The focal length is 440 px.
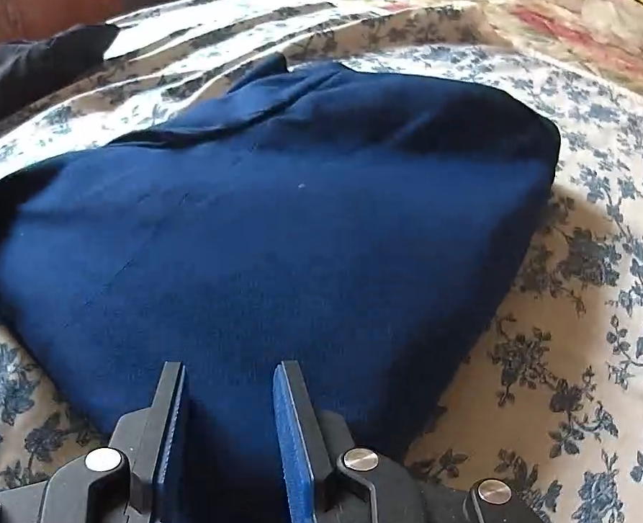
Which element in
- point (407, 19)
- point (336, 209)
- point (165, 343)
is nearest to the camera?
point (165, 343)

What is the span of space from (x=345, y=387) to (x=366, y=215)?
0.076m

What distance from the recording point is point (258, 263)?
0.159 metres

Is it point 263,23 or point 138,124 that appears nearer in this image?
point 138,124

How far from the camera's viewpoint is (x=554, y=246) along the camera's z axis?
0.279m

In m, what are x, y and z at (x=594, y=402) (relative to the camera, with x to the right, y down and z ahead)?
(0.144, 0.069, 0.189)

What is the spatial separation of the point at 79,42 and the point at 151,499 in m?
0.543

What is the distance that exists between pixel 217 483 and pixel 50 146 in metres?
0.353

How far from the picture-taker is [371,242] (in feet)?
0.565

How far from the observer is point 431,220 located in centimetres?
18.6

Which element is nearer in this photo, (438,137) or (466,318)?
(466,318)

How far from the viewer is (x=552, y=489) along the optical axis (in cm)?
15.5

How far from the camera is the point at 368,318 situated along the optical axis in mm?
150

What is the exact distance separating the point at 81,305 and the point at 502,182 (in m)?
0.211

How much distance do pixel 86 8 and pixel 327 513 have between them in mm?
1319

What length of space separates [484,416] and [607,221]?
0.737ft

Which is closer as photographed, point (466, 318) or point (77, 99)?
point (466, 318)

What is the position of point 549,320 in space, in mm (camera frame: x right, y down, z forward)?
(133, 32, 230)

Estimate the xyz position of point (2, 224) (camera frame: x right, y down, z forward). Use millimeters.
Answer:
(-146, -18, 166)

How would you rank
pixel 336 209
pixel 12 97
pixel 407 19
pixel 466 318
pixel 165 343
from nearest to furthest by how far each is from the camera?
pixel 165 343 → pixel 466 318 → pixel 336 209 → pixel 12 97 → pixel 407 19

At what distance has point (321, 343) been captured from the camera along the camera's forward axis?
0.142 m

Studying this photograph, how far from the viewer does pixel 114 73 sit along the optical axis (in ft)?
1.500

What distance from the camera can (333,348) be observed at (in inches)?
5.55
